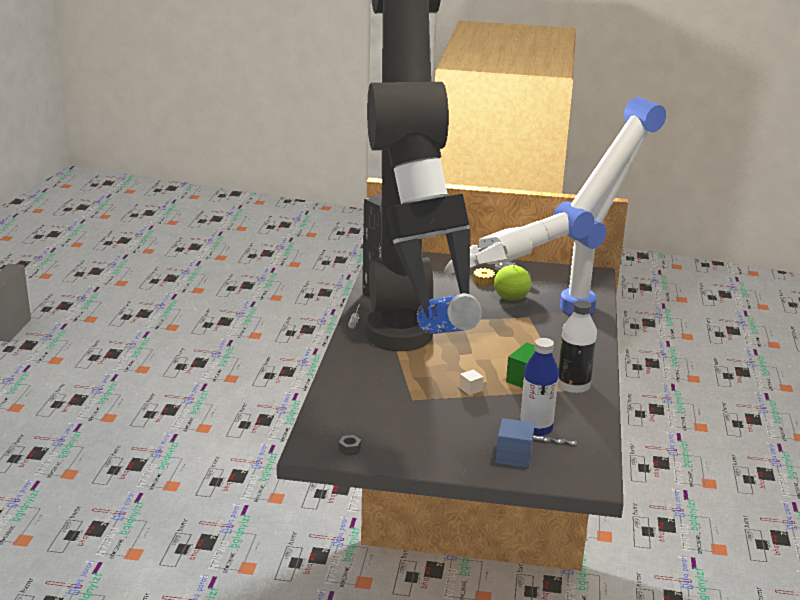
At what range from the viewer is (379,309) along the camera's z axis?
2.15 metres

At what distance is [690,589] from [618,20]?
90.70 inches

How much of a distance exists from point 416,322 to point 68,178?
11.329ft

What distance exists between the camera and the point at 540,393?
1.89 meters

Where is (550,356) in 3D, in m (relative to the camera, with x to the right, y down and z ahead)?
(0.244, 0.092, 1.880)

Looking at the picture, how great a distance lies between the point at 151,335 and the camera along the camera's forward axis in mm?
3941

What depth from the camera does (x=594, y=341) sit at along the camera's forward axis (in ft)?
6.64

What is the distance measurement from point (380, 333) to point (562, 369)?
34.9 centimetres

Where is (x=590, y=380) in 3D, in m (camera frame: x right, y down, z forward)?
(0.339, 0.143, 2.062)

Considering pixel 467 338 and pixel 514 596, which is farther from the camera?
pixel 514 596

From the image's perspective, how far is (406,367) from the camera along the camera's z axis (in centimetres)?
211.8

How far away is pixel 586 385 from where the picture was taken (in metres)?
2.06

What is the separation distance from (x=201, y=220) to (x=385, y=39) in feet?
10.24

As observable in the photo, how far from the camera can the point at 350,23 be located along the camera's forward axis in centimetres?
466.9

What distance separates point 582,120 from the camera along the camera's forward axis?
14.915ft

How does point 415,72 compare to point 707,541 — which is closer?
point 415,72
